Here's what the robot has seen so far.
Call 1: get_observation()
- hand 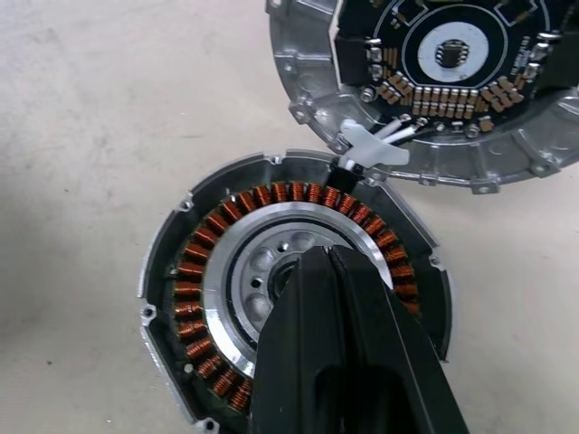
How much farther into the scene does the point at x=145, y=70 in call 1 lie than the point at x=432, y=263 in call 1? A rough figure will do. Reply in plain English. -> 5 cm.
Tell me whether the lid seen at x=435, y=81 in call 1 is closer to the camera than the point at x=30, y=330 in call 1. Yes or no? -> Yes
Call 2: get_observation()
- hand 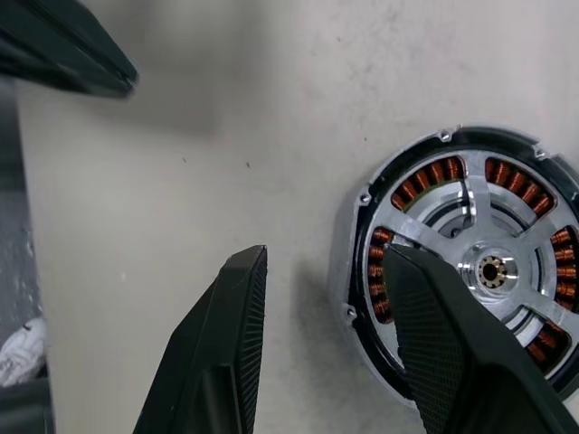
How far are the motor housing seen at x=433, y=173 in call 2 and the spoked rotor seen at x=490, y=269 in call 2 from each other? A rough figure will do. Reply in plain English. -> About 4 cm apart.
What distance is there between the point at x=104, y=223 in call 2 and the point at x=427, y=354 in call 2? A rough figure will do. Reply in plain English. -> I'd say 11 cm.
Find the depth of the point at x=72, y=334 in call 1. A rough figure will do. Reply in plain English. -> Roughly 12 cm.
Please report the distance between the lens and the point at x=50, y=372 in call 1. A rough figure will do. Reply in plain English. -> 11 cm from the camera.
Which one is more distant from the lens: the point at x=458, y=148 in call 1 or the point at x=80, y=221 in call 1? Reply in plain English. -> The point at x=80, y=221 in call 1 is further.
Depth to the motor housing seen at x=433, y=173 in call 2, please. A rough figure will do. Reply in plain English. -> Estimated at 12 cm.
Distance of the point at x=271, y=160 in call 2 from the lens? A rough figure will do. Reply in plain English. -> About 14 cm.
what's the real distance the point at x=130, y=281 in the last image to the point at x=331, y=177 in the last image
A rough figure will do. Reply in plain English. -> 8 cm
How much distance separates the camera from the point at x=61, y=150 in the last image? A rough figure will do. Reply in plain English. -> Around 13 cm.
